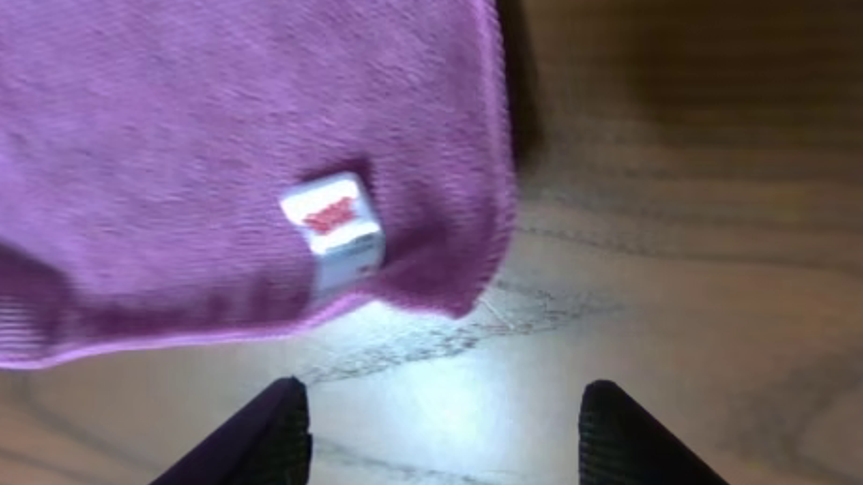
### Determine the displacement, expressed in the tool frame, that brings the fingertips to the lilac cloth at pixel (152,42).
3.0 in to the left, 1.7 in up and 3.6 in forward.

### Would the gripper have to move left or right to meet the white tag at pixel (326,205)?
left

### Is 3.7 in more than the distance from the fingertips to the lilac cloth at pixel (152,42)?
No.

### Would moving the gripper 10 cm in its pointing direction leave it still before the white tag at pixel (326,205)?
No.

